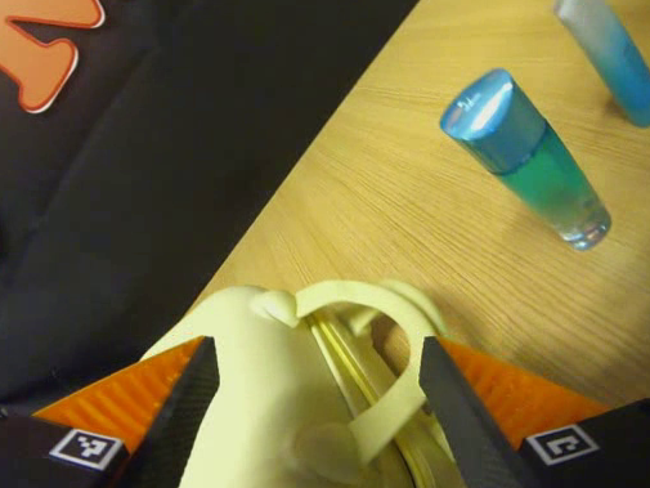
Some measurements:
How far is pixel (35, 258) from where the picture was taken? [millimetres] It's about 558 mm away.
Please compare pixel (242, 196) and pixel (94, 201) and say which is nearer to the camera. Pixel (94, 201), by the look of it.
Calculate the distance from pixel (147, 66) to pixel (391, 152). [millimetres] Looks like 363 mm.
